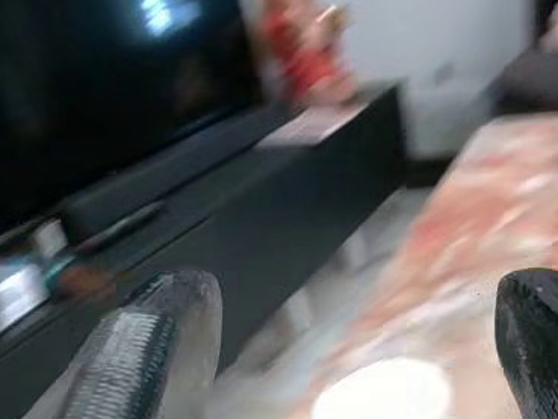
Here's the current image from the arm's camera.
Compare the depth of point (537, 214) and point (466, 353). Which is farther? It's point (537, 214).
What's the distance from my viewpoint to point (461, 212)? Somewhere near 0.580 m.
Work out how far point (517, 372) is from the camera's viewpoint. Roughly 0.094 m from the viewpoint.
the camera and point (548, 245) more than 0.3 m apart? yes
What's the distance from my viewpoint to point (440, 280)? Somewhere near 0.471 m.
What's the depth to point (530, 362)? Somewhere near 0.087 m.
